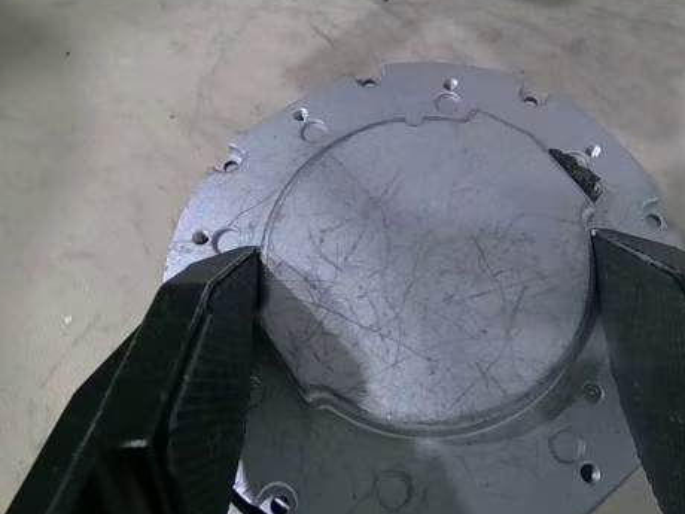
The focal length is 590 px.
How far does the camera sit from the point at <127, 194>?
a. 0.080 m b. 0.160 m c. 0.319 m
b
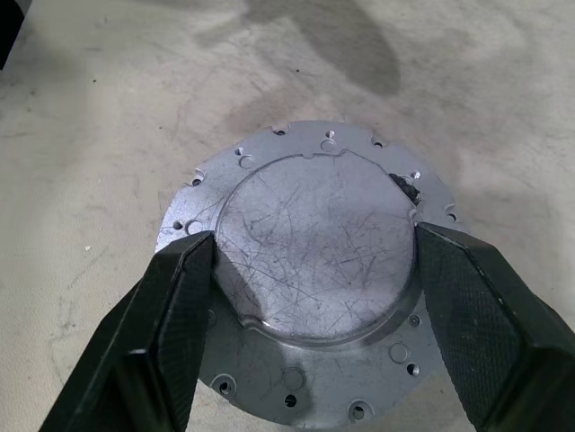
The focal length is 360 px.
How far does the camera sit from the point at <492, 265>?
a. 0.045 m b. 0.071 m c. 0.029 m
b
